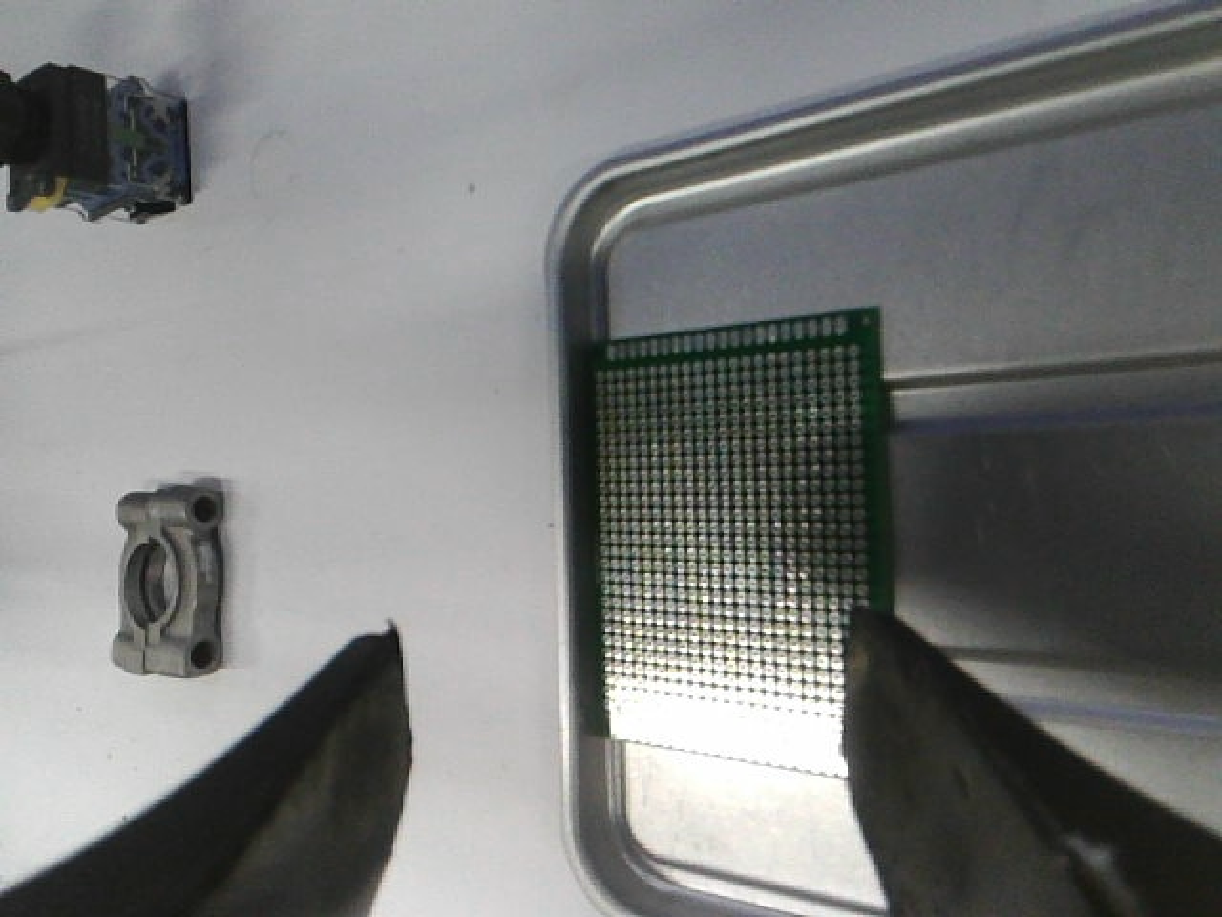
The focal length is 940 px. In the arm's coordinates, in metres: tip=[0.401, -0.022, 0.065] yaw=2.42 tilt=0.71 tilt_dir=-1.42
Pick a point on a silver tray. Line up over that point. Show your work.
Silver tray: at (1020, 201)
Spot straight below the gripper: (810, 635)
Offset right in the image ≈ 0.038 m
Offset up in the image ≈ 0.068 m
Image right, in the arm's axes = (cos(yaw), sin(yaw)) = (cos(2.42), sin(2.42)) = (-0.751, 0.661)
Image up, in the arm's axes = (-sin(yaw), cos(yaw)) = (-0.661, -0.751)
Move = offset right × image right + offset up × image up = 0.038 × (-0.751, 0.661) + 0.068 × (-0.661, -0.751) = (-0.073, -0.026) m
New position = tip + move = (0.401, -0.022) + (-0.073, -0.026) = (0.328, -0.048) m
Length of the move = √((-0.073)² + (-0.026)²) = 0.077 m
Lined up to begin with (within 0.02 m)? 0.077 ≥ 0.02, so no
